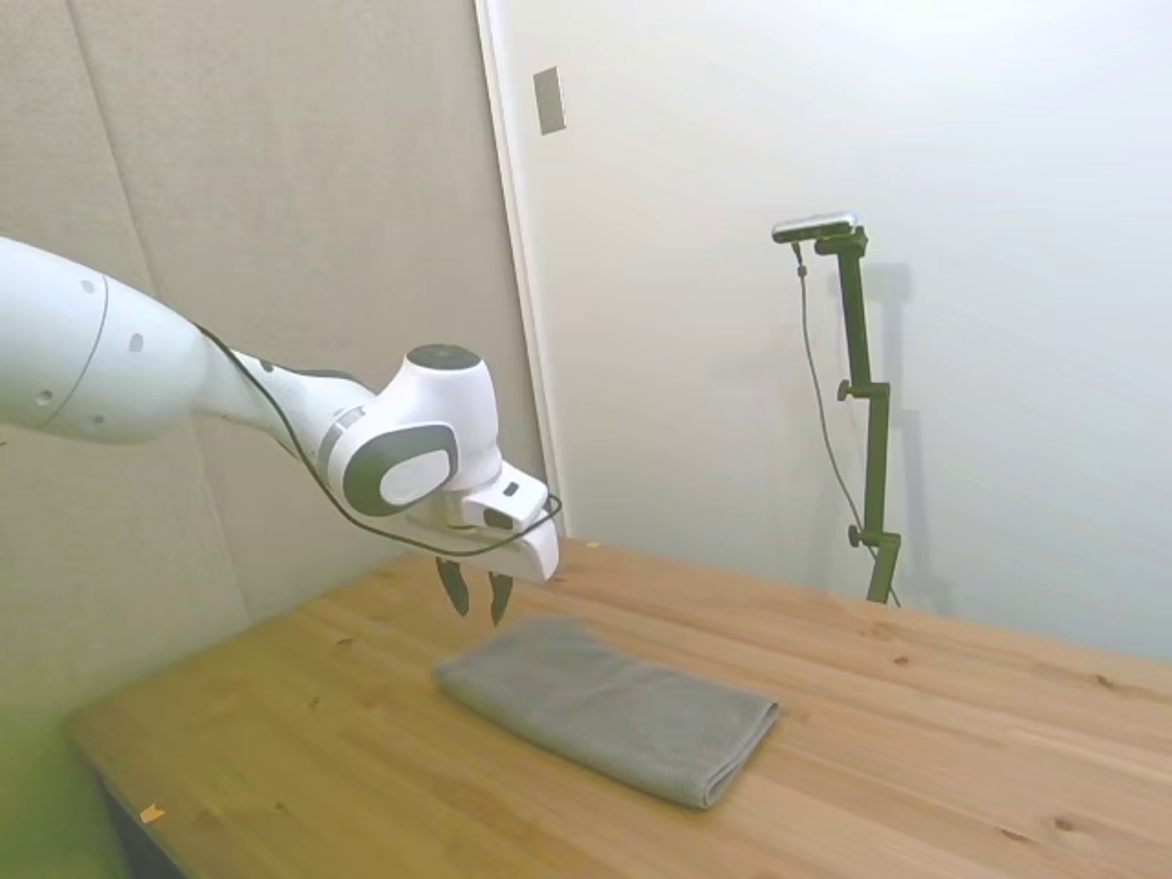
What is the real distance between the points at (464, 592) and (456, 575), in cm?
2.9
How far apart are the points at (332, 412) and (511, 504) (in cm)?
19.2
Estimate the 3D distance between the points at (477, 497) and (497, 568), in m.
0.107
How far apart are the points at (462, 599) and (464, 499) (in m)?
0.185
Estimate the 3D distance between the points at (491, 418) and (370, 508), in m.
0.142
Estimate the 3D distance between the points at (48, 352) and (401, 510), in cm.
29.6
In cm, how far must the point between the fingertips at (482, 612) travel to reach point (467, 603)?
2.1
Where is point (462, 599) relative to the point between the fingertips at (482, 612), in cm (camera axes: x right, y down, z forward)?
-2.1, -1.9, -1.6
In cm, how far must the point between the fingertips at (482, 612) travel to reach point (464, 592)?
3.8
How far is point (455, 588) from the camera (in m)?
0.841
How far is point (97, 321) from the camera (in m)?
0.436
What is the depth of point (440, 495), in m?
0.717
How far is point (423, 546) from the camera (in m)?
0.810
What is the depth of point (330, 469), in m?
0.631
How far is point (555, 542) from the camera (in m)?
0.768
